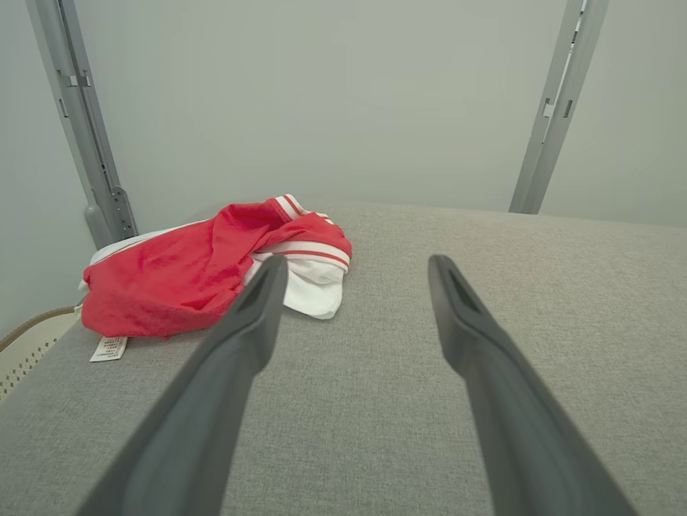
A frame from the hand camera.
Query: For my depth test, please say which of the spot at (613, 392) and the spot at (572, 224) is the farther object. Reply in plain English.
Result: That's the spot at (572, 224).
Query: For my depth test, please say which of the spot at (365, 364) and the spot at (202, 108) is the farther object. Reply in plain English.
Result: That's the spot at (202, 108).
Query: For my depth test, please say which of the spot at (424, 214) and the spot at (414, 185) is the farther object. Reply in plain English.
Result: That's the spot at (414, 185).
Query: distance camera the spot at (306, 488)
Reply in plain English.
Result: Looks like 20.9 centimeters.
